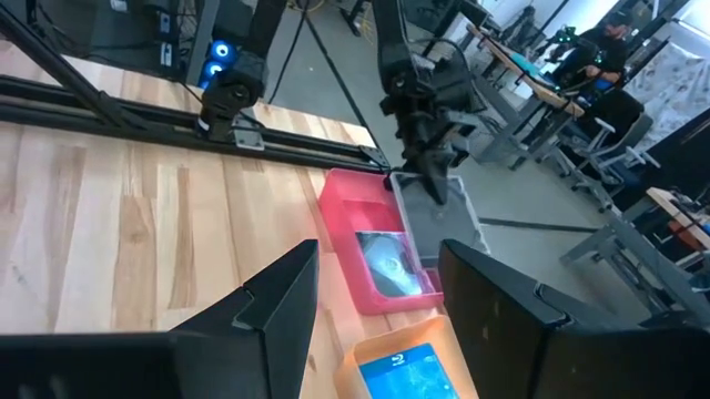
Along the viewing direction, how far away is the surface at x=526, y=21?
Approximately 3642 millimetres.
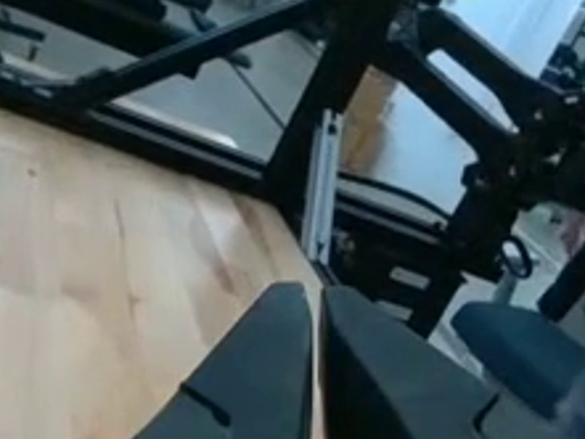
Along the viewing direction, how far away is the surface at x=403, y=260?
Approximately 905 millimetres.
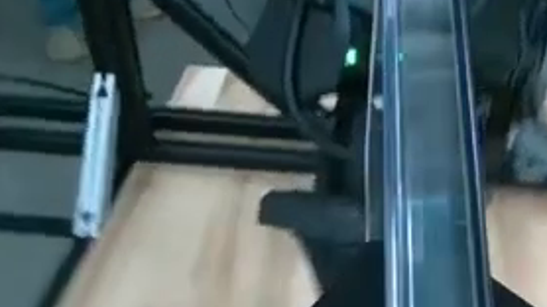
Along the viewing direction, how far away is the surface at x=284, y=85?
Approximately 349 millimetres.
